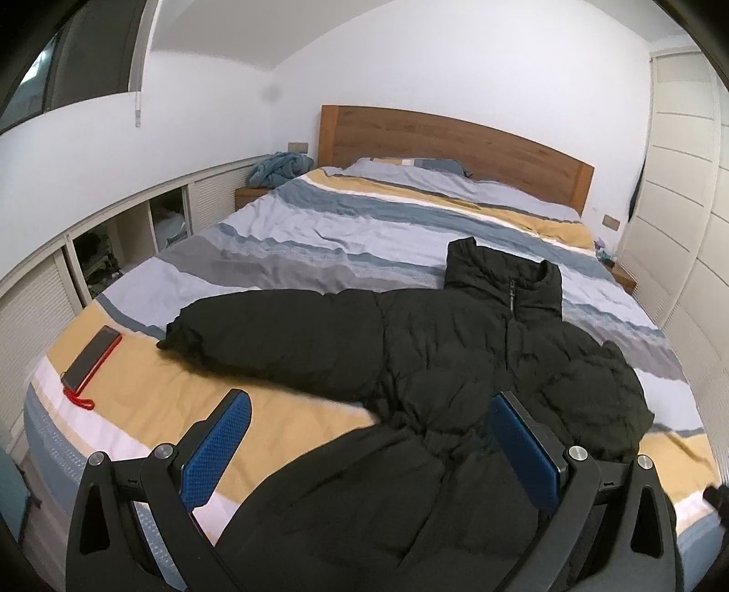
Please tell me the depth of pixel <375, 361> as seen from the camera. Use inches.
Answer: 14.9 inches
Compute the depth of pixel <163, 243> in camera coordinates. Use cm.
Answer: 129.0 centimeters
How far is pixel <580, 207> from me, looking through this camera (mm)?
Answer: 1397 millimeters
